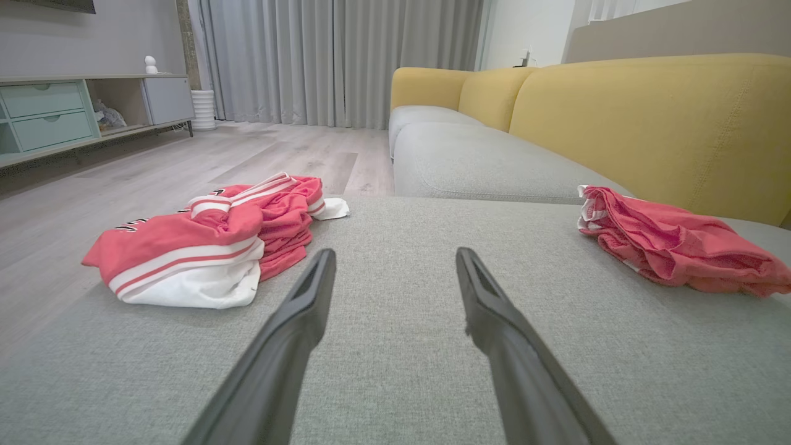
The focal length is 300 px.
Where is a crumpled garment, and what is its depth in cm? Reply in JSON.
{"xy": [210, 248], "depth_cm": 24.1}
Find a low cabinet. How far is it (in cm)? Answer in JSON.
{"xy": [62, 117], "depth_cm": 150.4}
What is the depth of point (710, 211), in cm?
66.0
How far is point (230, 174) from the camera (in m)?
1.788
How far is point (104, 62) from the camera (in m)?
2.082
